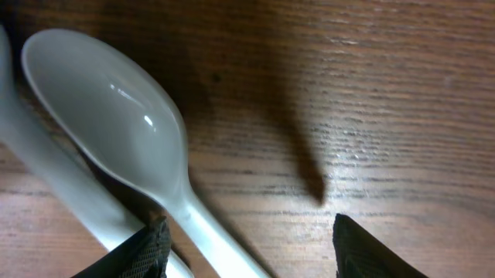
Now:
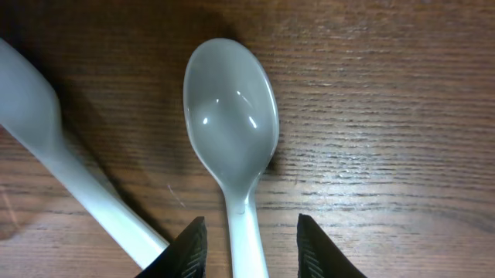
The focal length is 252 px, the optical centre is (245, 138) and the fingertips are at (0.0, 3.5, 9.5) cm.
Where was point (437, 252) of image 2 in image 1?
[448, 246]
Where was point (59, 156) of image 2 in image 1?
[15, 121]
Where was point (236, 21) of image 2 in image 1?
out of view
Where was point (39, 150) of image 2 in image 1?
out of view
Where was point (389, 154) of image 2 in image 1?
[413, 132]
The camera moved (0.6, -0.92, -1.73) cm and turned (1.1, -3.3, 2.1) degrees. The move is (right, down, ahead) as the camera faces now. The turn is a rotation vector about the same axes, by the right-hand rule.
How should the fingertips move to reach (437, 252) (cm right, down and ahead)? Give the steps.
In image 1: (448, 246)
Lens distortion: small
Corrected for the turn = (448, 246) rotated by (-1.1, 3.3, -2.1) degrees = (479, 249)
Disparity in x = 479 − 437 = 42 px
Pixels from centre = 479 − 245 = 234 px
Depth = (focal length × move right − pixels from centre × move ahead) / disparity = (252 × 0.6 − 234 × (-1.73)) / 42 = (151.2 − (-404.82)) / 42 = 556.02 / 42 = 13.2 cm
Right of the camera ≈ 10.2 cm
Down from the camera ≈ 6.1 cm
Offset = (right, down, depth) − fingertips = (10.2, 6.1, 13.2) − (0.0, 3.5, 9.5) = (10.2, 2.6, 3.7) cm
Would closing now pinch that exact spot? no
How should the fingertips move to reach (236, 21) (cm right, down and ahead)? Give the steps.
In image 1: out of view, so can't triangulate
Depth ≈ 8.4 cm
Right of the camera = (x − centre x) × depth / focal length = (236 − 245) × 8.4 / 252 = -0.3 cm
Down from the camera = (y − centre y) × depth / focal length = (21 − 138) × 8.4 / 252 = -3.9 cm
Offset = (right, down, depth) − fingertips = (-0.3, -3.9, 8.4) − (0.0, 3.5, 9.5) = (-0.3, -7.4, -1.1) cm
Would closing now pinch that exact spot? no
